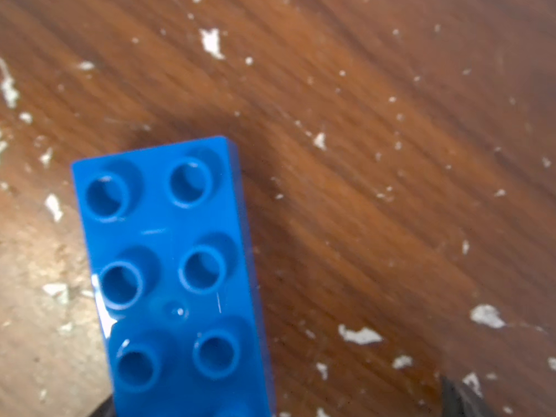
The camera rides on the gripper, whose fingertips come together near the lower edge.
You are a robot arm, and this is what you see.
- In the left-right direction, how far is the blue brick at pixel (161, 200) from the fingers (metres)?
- left 0.025m
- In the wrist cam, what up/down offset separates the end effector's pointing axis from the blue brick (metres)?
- up 0.054m
